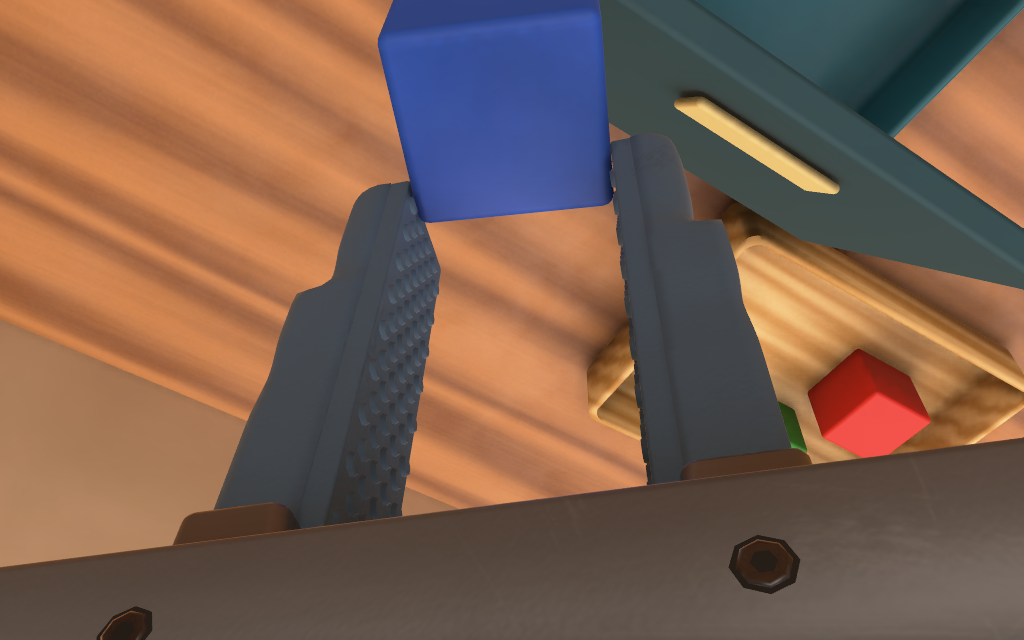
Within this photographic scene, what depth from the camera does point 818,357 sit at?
0.445m

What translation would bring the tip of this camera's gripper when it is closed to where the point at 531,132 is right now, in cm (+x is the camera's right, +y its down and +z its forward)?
(0.2, -1.0, -1.5)

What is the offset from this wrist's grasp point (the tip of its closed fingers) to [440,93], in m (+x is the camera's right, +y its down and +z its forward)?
(-0.013, -0.015, -0.019)

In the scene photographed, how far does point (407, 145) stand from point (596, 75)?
32mm

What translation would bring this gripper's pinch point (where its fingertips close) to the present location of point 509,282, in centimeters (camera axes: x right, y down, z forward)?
(-0.3, 0.1, 27.3)

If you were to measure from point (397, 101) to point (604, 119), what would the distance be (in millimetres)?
33

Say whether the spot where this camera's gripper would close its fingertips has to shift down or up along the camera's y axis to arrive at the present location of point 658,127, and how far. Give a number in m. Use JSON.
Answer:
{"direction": "up", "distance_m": 0.045}

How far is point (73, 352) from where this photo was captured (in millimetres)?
1419

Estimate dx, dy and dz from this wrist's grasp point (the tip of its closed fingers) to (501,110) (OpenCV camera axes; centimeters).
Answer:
(-0.3, -1.3, -1.8)

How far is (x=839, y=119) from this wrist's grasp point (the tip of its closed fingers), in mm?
99

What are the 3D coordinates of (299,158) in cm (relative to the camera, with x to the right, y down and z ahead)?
(-9.5, -7.2, 38.6)

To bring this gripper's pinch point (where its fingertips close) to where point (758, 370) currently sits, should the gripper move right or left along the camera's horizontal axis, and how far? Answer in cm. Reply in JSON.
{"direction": "right", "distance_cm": 2.5}

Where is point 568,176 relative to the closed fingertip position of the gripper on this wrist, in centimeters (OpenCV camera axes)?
(0.8, -0.4, -1.1)

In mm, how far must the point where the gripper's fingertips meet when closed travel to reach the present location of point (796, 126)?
93

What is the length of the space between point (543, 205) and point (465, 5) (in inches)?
1.35

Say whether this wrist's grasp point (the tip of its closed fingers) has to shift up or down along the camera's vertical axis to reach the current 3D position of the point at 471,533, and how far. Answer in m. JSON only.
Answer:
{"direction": "down", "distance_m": 0.037}

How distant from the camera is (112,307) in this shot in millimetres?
443

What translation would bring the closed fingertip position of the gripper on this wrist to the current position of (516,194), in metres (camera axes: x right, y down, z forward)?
(-0.001, -0.001, -0.008)

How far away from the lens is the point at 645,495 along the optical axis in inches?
2.69

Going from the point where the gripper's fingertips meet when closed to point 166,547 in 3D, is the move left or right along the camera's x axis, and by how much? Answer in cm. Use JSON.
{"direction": "left", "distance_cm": 3.2}
